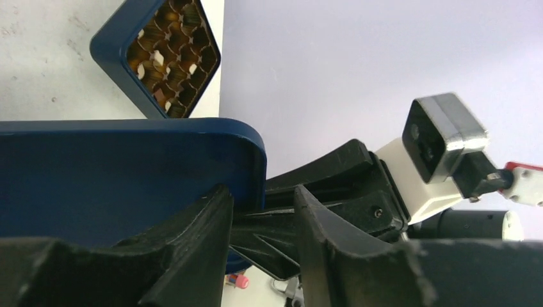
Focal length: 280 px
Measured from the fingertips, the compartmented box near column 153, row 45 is 0.365m away.
